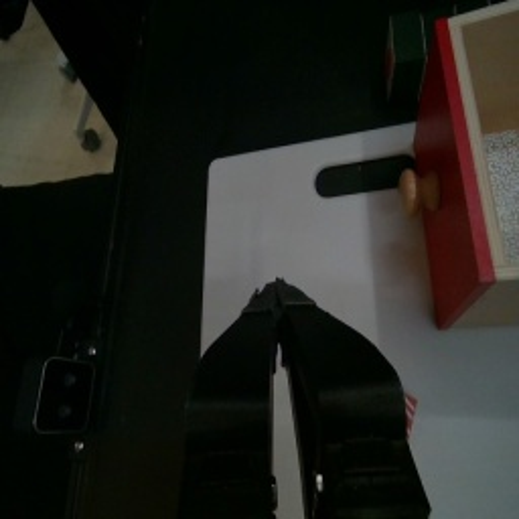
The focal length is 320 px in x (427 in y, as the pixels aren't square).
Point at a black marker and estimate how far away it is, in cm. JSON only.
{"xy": [367, 179], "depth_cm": 26.6}
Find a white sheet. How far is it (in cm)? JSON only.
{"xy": [307, 224], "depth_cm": 26.8}
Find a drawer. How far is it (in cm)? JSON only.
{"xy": [493, 126], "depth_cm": 23.9}
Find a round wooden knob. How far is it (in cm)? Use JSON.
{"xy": [414, 187], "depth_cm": 19.4}
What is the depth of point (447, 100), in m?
0.170
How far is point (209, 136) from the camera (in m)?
0.327
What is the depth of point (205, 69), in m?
0.358
